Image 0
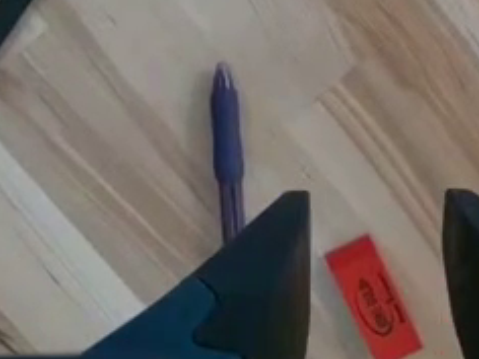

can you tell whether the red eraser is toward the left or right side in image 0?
right
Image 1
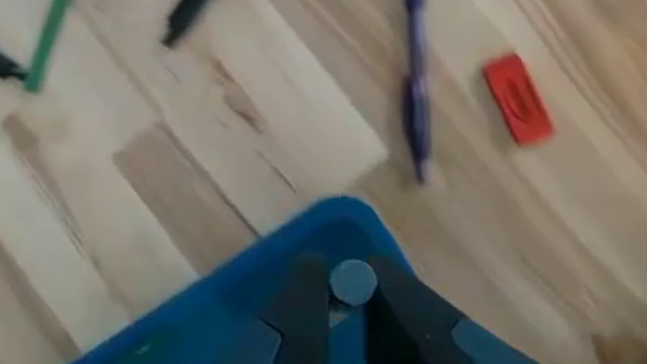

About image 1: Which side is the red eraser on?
right
